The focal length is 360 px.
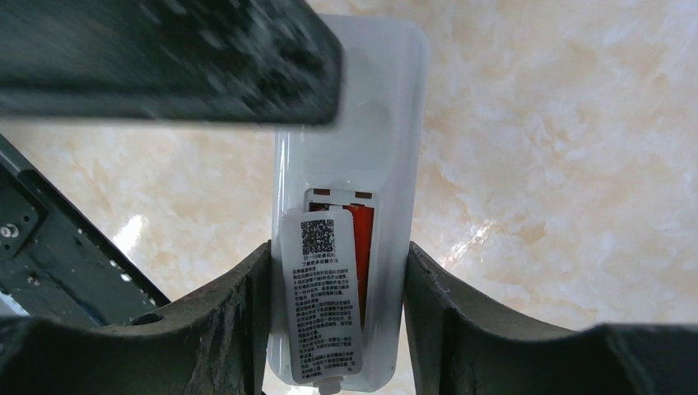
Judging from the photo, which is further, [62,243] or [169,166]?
[62,243]

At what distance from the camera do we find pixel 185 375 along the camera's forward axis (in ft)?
0.20

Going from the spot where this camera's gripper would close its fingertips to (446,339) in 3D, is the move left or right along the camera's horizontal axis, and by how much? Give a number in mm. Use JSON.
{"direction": "right", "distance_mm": 27}

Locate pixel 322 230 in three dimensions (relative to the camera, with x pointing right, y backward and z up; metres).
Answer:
(-0.009, -0.115, -0.010)

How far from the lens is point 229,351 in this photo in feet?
0.27

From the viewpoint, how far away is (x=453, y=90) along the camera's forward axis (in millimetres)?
265

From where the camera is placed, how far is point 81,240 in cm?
34.2

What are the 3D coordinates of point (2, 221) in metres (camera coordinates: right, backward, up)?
(-0.337, -0.341, -0.021)

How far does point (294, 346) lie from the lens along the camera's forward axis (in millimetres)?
115

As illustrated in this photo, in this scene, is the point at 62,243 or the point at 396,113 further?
the point at 62,243

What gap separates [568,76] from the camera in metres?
0.25

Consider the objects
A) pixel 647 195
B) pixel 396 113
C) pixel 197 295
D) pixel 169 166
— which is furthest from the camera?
pixel 169 166

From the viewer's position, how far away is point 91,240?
0.34 m

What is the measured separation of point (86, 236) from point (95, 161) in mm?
75

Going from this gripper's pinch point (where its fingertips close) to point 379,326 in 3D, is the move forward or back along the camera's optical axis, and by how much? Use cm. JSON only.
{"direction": "back", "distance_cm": 2.3}

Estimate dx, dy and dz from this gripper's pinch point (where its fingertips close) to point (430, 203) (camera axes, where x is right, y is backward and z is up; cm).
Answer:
(6.8, -13.3, 1.7)

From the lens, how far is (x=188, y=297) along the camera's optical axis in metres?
0.09

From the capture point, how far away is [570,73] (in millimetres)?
250

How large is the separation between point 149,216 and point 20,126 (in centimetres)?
15.4

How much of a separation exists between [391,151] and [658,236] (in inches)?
10.27

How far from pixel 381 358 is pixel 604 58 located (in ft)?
0.84

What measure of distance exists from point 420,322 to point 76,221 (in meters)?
0.37

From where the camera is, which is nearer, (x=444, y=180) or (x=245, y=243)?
(x=444, y=180)

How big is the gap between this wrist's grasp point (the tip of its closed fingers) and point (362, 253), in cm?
3.1

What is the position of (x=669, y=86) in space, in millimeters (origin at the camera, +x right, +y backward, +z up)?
(219, -241, 77)

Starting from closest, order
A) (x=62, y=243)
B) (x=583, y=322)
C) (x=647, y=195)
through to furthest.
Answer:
(x=647, y=195)
(x=583, y=322)
(x=62, y=243)

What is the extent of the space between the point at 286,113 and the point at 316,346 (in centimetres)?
8.8
